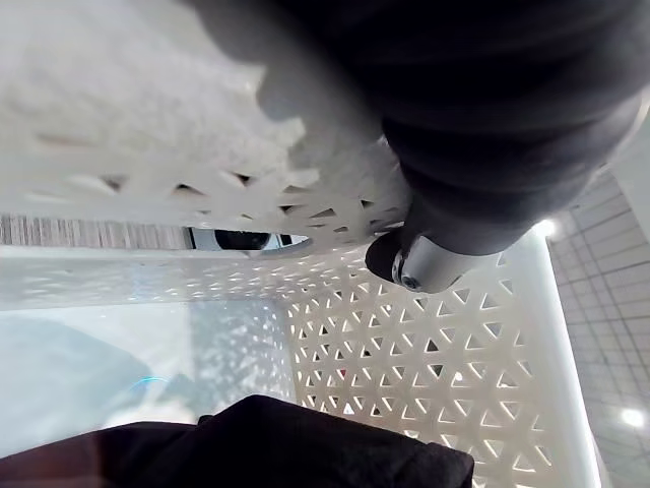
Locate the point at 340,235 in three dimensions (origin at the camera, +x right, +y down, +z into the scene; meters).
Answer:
(0.003, -0.007, 0.102)

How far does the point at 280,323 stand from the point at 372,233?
209 millimetres

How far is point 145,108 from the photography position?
0.145ft

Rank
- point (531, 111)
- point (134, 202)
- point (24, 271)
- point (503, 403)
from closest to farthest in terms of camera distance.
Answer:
1. point (531, 111)
2. point (134, 202)
3. point (24, 271)
4. point (503, 403)

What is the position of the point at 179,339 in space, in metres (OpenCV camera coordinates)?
(-0.121, 0.066, 0.242)

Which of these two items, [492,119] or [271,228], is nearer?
[492,119]

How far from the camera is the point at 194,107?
0.152ft

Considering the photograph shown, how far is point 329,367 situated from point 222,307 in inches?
4.06

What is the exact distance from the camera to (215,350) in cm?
24.9

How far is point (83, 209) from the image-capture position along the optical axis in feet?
0.200

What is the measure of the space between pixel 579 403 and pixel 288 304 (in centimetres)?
21.7

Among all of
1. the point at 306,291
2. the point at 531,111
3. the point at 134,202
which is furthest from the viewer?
the point at 306,291

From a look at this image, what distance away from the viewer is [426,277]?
9.0cm

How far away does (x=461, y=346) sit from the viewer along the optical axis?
0.171 metres

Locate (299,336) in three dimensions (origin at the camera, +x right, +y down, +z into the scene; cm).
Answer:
(-3.0, 7.3, 27.6)

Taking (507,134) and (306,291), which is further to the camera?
(306,291)

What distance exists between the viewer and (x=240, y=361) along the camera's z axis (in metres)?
0.260

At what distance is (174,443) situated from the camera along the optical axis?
0.103 m

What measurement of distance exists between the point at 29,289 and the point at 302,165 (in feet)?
0.477

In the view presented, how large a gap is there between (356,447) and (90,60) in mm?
107

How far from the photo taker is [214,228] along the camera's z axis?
75 millimetres

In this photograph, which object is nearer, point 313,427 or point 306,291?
point 313,427

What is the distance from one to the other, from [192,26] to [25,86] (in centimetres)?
2.0
